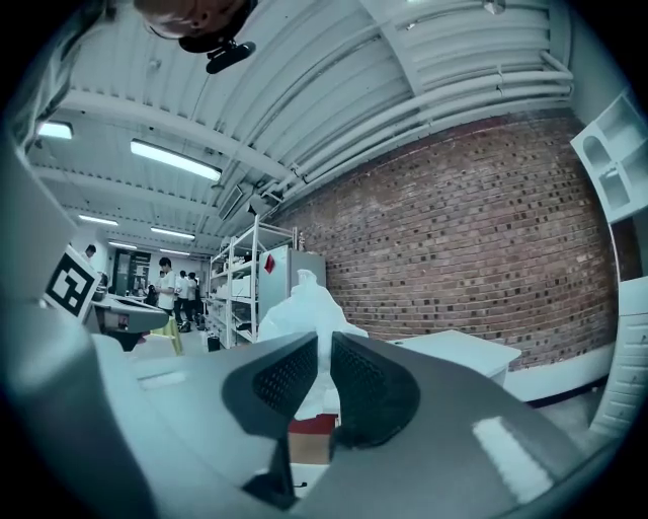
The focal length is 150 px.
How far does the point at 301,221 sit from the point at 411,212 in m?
1.460

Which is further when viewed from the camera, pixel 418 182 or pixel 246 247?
pixel 246 247

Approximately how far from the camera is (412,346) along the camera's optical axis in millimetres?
766

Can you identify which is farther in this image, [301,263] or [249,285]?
[249,285]

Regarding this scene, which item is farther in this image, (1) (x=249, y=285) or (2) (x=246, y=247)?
(2) (x=246, y=247)

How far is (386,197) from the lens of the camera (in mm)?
1356

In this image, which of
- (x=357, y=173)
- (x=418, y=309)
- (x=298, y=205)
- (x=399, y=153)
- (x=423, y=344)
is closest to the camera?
(x=423, y=344)

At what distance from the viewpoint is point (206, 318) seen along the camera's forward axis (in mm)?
2951

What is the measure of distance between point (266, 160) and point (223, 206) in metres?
1.399

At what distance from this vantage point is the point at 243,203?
2.419m

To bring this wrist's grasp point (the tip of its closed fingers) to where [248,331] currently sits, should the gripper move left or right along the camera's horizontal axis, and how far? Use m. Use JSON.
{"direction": "left", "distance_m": 0.874}

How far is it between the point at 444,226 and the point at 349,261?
0.917 m

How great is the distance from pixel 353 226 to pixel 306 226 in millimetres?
757

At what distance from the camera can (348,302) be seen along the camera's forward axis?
1488mm

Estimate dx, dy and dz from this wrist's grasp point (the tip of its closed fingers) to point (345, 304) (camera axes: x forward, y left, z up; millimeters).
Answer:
(1402, -217, -438)

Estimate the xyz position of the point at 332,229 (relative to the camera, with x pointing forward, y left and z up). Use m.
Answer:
(1.748, -0.086, 0.313)

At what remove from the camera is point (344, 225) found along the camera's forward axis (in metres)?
1.641

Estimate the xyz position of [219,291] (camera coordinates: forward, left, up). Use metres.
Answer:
(2.609, 2.083, -0.686)

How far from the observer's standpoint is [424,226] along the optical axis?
1109 millimetres

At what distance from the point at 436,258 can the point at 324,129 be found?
5.843ft

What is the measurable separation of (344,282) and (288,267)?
2.025 feet

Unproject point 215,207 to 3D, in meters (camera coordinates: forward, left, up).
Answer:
(2.888, 2.455, 1.098)

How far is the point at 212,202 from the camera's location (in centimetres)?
268.2

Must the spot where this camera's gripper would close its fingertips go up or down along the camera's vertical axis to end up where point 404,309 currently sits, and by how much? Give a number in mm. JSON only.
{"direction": "down", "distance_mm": 386}

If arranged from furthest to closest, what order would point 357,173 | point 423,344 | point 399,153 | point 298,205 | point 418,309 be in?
point 298,205, point 357,173, point 399,153, point 418,309, point 423,344

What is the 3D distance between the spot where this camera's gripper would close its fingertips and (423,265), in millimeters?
1260

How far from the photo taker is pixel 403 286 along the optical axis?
1172mm
